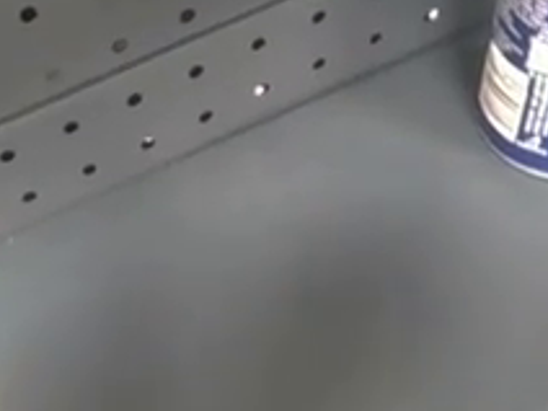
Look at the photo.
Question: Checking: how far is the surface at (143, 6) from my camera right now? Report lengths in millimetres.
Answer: Estimated at 279 millimetres.

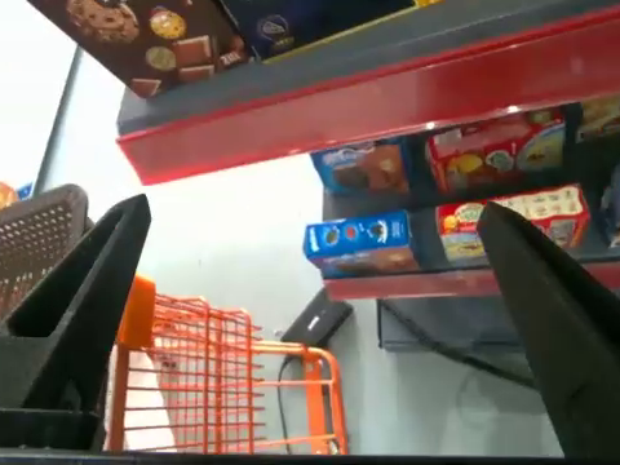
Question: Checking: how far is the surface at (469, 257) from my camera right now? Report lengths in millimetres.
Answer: Estimated at 547 millimetres.

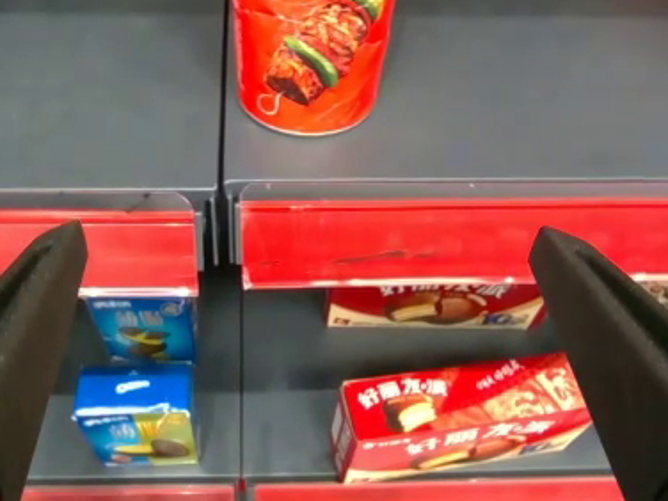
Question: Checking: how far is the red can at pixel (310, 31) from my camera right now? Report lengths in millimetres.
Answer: Estimated at 227 millimetres.

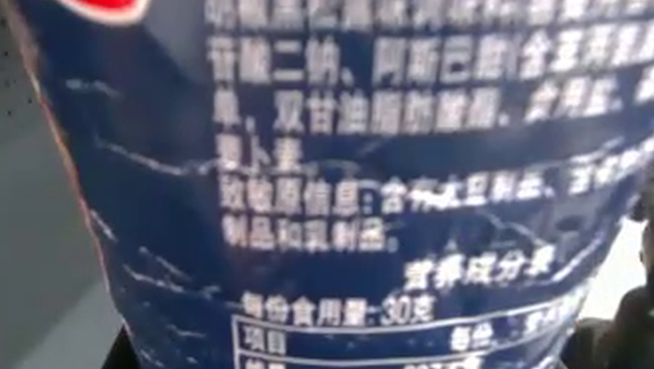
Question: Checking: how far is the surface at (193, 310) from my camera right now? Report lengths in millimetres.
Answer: Estimated at 52 millimetres.

